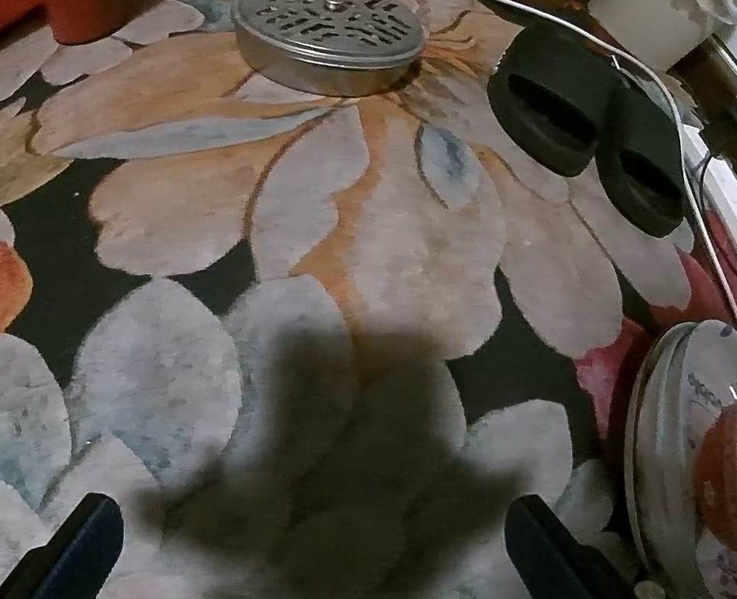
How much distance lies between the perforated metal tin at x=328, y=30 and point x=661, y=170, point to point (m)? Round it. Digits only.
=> 0.29
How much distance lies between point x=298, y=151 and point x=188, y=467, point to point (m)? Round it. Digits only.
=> 0.19
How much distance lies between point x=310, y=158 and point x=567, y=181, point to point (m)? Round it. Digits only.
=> 0.20
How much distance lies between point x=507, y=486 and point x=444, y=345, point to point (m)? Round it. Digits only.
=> 0.08
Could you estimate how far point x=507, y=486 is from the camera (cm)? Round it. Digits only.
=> 22
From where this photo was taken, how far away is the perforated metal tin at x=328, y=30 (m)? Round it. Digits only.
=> 0.27
